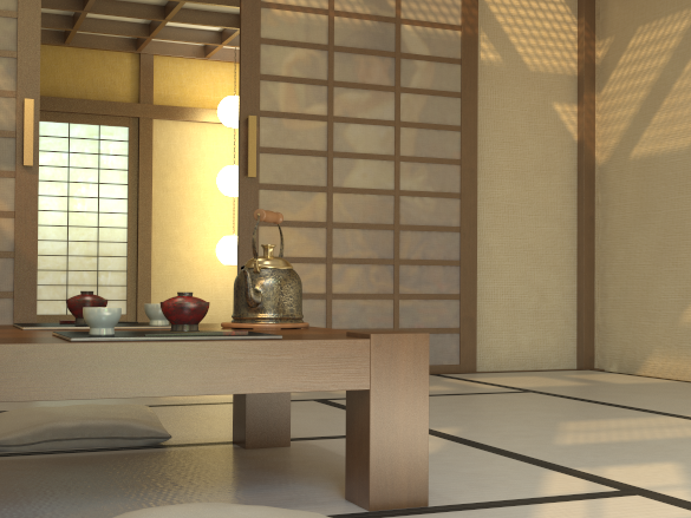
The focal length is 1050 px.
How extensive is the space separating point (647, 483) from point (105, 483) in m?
1.23

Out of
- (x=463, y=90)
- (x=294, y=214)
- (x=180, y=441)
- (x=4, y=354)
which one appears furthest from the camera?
(x=463, y=90)

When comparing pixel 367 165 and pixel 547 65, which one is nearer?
pixel 367 165

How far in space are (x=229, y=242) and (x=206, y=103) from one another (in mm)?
1659

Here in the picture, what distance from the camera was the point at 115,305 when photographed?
10.9 metres

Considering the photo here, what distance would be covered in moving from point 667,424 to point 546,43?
3078 millimetres

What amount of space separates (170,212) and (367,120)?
6.03 m

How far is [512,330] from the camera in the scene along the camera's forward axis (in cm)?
581

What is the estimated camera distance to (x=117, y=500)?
2.16m

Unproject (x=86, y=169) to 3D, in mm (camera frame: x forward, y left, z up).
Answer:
(10809, 2638, 916)

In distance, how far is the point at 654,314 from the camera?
548 centimetres

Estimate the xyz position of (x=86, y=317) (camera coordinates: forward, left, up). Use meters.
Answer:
(2.04, 0.50, -0.11)

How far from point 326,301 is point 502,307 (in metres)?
1.09

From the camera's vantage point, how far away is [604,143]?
19.5 feet

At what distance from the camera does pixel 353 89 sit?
17.7 feet

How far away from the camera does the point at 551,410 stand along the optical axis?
12.6 feet

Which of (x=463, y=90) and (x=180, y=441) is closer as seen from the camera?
(x=180, y=441)

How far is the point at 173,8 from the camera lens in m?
9.32

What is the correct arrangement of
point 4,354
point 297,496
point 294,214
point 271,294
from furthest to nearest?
point 294,214, point 271,294, point 297,496, point 4,354

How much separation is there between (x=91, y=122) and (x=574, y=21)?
244 inches

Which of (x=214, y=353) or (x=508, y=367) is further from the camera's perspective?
(x=508, y=367)

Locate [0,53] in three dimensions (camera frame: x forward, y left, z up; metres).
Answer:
(4.75, 1.54, 0.92)

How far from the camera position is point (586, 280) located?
19.4ft
